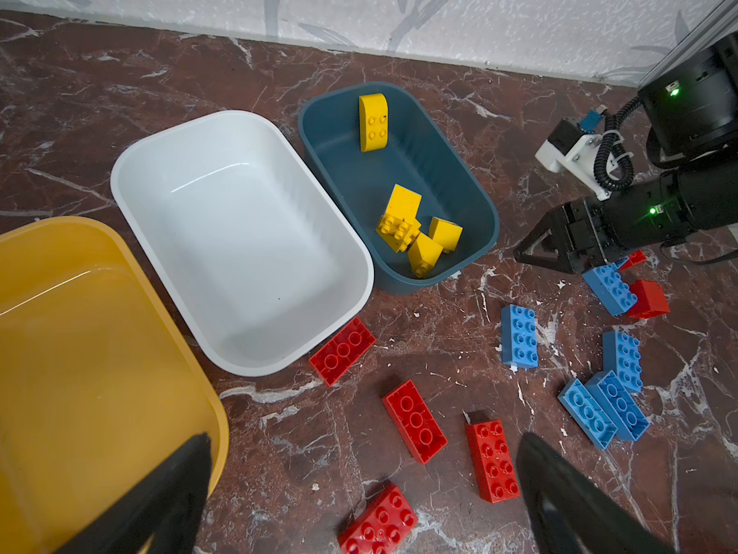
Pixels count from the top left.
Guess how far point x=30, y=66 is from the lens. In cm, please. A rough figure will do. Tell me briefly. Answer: 36 cm.
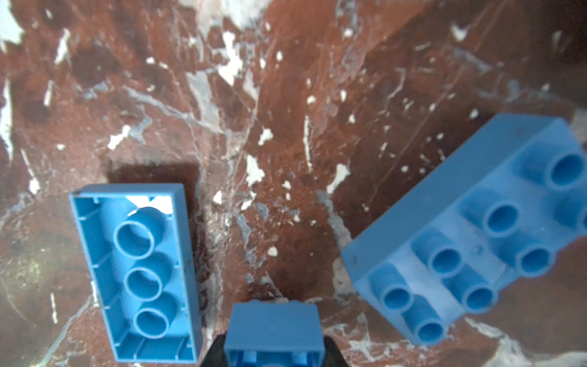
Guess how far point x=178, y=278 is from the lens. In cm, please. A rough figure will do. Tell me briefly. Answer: 9 cm.
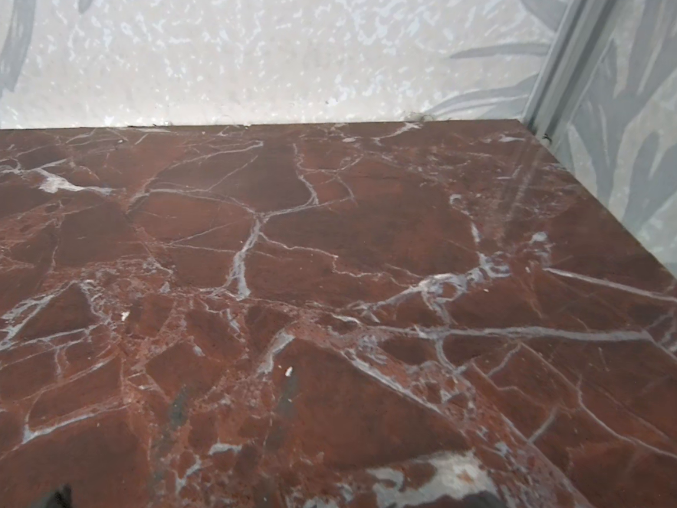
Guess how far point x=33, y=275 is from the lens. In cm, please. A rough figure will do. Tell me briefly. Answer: 23 cm.
